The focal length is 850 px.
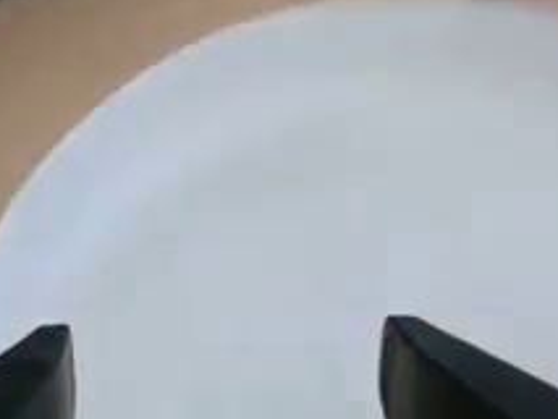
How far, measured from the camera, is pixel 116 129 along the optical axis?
26.3 centimetres

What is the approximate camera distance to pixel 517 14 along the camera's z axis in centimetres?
28.7

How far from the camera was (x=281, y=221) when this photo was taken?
0.259m

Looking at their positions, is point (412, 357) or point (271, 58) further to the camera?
point (271, 58)

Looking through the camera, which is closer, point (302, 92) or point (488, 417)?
point (488, 417)

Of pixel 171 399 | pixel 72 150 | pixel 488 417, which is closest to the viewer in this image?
pixel 488 417

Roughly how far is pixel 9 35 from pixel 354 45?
0.372ft

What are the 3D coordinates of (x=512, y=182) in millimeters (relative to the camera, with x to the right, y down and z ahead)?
(68, -8, 268)

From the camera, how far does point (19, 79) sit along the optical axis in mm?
268

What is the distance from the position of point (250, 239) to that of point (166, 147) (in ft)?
0.128

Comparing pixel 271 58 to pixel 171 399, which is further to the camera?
pixel 271 58

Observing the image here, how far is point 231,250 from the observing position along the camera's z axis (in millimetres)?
255

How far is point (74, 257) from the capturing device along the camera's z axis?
25.0 cm

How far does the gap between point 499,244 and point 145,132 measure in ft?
0.364

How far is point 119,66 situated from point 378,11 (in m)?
0.086

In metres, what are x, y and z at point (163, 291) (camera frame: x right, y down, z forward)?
(-0.035, 0.024, 0.249)

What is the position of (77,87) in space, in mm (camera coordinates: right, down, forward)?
(-66, -40, 269)

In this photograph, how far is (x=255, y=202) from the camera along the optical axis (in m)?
0.260

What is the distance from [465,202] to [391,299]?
38 millimetres

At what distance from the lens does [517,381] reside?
0.296 feet

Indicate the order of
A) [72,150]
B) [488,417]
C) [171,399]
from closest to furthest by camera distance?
[488,417], [171,399], [72,150]

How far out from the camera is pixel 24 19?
275mm

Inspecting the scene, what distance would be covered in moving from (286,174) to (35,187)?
0.254 ft
